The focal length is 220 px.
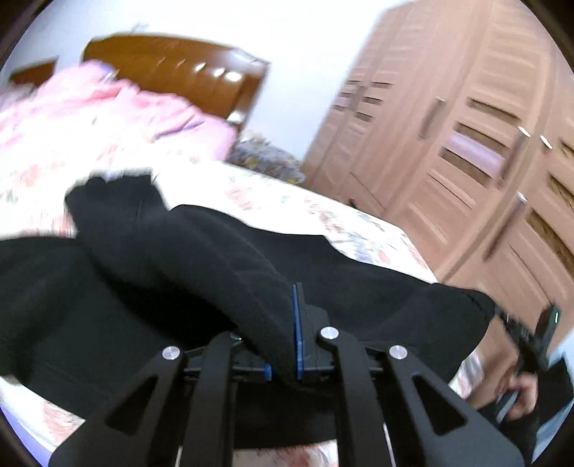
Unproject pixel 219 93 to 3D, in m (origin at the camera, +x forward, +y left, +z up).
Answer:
(1.319, 0.488, 1.045)

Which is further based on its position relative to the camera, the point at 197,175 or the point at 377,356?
the point at 197,175

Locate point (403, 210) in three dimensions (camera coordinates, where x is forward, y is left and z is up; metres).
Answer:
(0.753, -0.446, 0.099)

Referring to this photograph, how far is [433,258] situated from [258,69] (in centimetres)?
165.3

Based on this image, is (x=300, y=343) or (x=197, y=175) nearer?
(x=300, y=343)

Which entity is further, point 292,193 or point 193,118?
point 193,118

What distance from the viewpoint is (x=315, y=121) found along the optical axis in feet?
5.577

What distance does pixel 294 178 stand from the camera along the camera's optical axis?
1564 millimetres

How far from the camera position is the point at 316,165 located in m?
1.616

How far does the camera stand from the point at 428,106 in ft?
2.203

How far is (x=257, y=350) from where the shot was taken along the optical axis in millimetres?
72

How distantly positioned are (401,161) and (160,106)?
1.305 metres

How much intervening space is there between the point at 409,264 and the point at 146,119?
1.144m

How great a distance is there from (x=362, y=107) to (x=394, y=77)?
309 mm

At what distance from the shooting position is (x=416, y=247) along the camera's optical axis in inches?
26.10

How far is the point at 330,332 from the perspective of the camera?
0.247ft

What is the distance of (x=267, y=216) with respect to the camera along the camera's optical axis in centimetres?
40.5

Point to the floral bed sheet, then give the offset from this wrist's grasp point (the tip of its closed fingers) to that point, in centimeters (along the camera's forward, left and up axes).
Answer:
[359, 233], offset (38.5, -17.7, 4.1)
